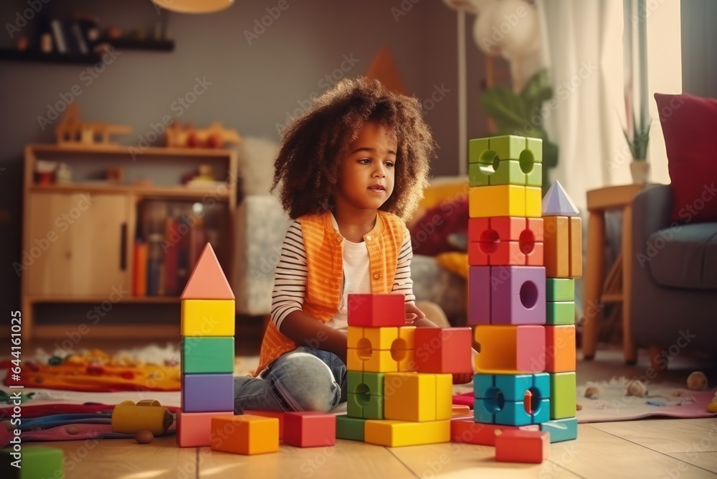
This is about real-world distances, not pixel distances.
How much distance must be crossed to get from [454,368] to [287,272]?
0.42m

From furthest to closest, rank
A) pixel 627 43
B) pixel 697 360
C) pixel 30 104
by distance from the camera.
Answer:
pixel 30 104 → pixel 627 43 → pixel 697 360

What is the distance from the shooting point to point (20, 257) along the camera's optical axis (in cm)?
436

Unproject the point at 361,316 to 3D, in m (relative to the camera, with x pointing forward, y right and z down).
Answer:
(1.35, 0.01, 0.13)

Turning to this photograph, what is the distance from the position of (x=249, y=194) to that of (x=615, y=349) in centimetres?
210

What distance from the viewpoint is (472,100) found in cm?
458

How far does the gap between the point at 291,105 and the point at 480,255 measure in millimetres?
3546

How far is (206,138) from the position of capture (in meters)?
4.42

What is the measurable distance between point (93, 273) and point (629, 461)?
3498 millimetres

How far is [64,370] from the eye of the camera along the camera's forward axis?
2371 mm

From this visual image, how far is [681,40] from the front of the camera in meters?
3.07

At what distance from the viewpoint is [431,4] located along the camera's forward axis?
4.85 metres

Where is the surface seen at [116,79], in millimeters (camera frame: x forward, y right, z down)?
(4535, -1349, -891)

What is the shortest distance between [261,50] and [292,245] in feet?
10.8

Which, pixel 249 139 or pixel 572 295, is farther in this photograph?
pixel 249 139

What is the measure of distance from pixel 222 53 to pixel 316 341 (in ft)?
11.2

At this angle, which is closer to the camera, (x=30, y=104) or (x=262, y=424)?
(x=262, y=424)

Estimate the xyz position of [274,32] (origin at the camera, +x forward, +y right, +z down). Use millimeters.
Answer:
(4715, -484, -1196)

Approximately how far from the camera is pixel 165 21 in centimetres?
459

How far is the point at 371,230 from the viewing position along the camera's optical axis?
1.68 m

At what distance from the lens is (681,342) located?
2.20m

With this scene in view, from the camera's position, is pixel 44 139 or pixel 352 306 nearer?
pixel 352 306

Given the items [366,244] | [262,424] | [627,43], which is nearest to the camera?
[262,424]
